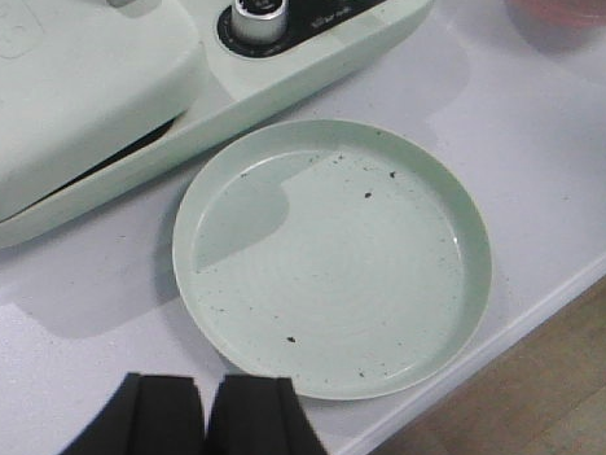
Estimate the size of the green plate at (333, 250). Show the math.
Actual size ≈ 18.3 cm
Edge pixels: (174, 259), (490, 259)
Apparent size = 490 - 174 = 316 px
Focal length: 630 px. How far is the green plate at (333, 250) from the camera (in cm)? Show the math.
Distance = focal length · actual size / apparent size = 630 · 18.3 / 316 = 36.5 cm
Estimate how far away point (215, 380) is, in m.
0.36
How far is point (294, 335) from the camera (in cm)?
36.4
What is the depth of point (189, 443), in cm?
9.4
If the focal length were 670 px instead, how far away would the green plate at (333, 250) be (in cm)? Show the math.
Distance = focal length · actual size / apparent size = 670 · 18.3 / 316 = 38.8 cm
